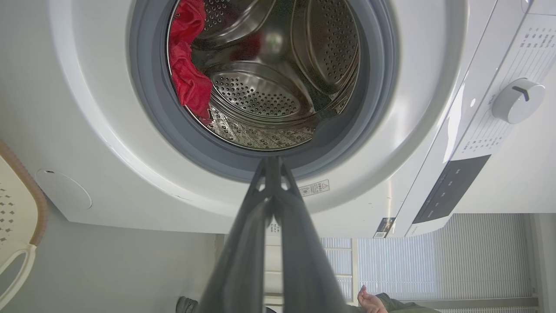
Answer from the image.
Work out which of point (508, 71) and point (492, 124) is closer to the camera. Answer in a sentence.
=> Weighing point (508, 71) against point (492, 124) for camera distance, the nearer is point (508, 71).
Work out which of point (502, 65) and point (239, 20) is closer to the camera. Answer in a sentence.
=> Weighing point (502, 65) against point (239, 20) for camera distance, the nearer is point (502, 65).
Work out which of point (218, 141) and point (318, 41) is closer to the camera. Answer in a sentence.
=> Weighing point (218, 141) against point (318, 41) for camera distance, the nearer is point (218, 141).
How far back from the lens is point (227, 178)? Answer in a sentence.
=> As far as I can tell, point (227, 178) is 38.0 cm from the camera.
Now find how far point (508, 71) is from point (239, 20). Answer in a sentence.
=> The direct distance between point (239, 20) and point (508, 71) works out to 57.5 cm.
Estimate, in the real 3D scene, the distance from point (318, 41) to point (492, 124). Answer in a sentence.
=> Point (492, 124) lies at a distance from point (318, 41) of about 42.7 cm.
